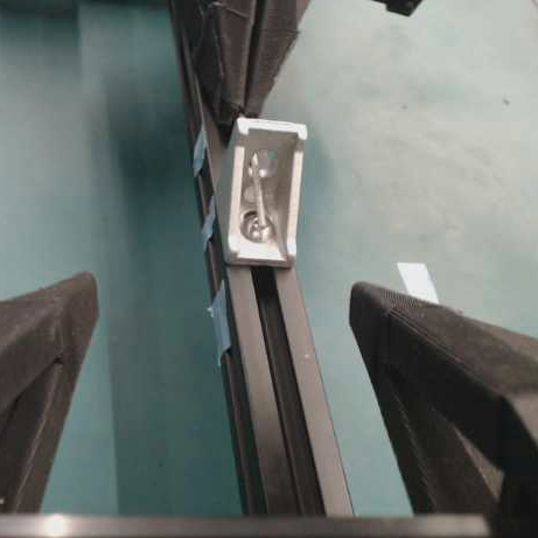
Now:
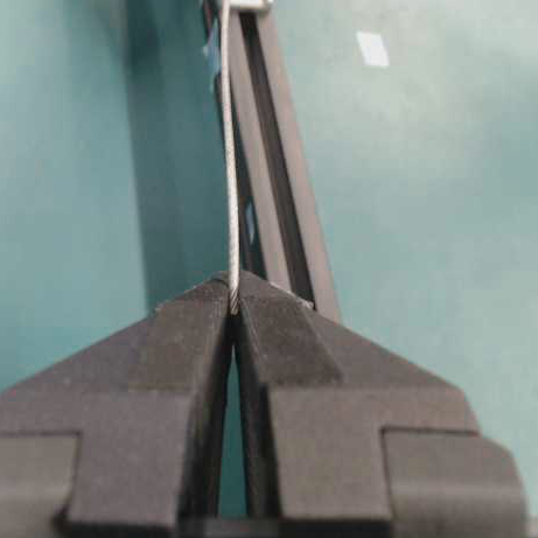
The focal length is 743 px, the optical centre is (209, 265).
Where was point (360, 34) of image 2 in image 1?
[400, 265]
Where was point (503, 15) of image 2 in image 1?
out of view
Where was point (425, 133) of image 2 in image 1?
hidden
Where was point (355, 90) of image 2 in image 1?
hidden
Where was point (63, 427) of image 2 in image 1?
moved
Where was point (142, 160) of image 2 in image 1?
[123, 462]
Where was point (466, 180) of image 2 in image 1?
out of view
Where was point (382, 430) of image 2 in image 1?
moved
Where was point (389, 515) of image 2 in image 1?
moved
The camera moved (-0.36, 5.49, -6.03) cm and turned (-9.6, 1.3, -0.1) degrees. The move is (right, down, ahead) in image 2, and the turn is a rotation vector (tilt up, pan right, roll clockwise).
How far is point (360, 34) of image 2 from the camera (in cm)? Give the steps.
Same point in image 1: (400, 265)
Lens distortion: small
Without the rotation = (400, 265) rotated by (9.6, -1.3, 0.1) degrees = (385, 140)
Shift in y = 140 − 34 = 106 px
Pixels from centre = 140 − 265 = -125 px
Depth = (focal length × move down − pixels from centre × move ahead) / shift = (743 × 5.49 − (-125) × (-6.03)) / 106 = (4079.07 − 753.75) / 106 = 3325.32 / 106 = 31.4 cm
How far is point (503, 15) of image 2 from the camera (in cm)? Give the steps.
Same point in image 1: out of view, so can't triangulate
Depth ≈ 34.5 cm
